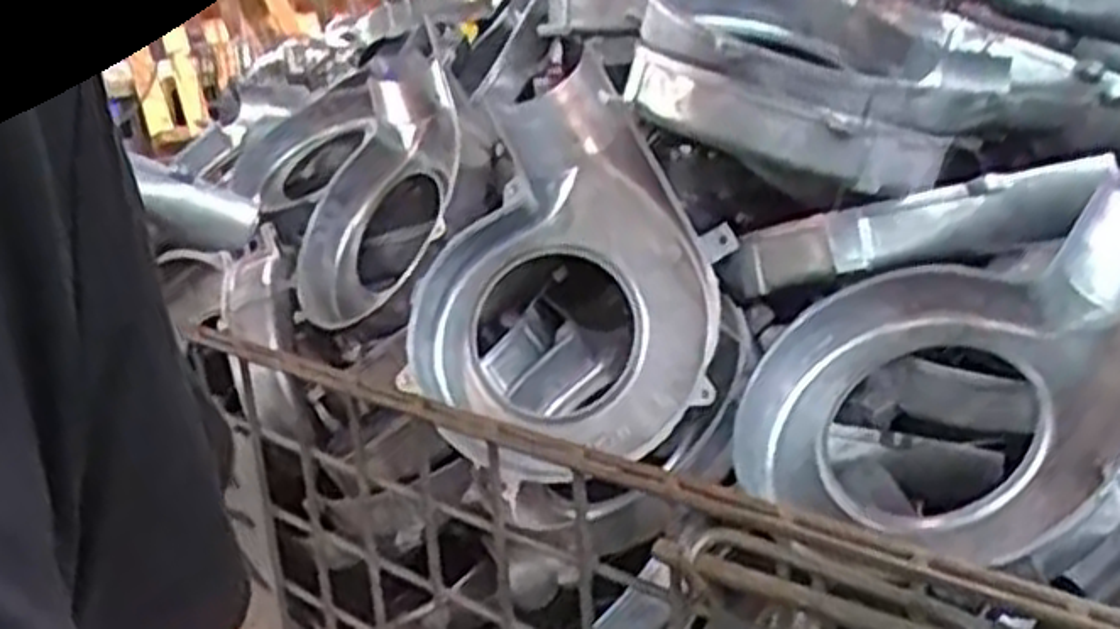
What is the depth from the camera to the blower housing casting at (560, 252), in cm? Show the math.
Opposite edges: (589, 52), (591, 447)
True size across the view ≈ 19.7 cm
Size in the image = sqrt((591 - 589)^2 + (447 - 52)^2) = 395 px
Focal length ≈ 1130 px
Depth = focal length * true size / size in the image = 1130 * 19.7 / 395 = 56.4 cm
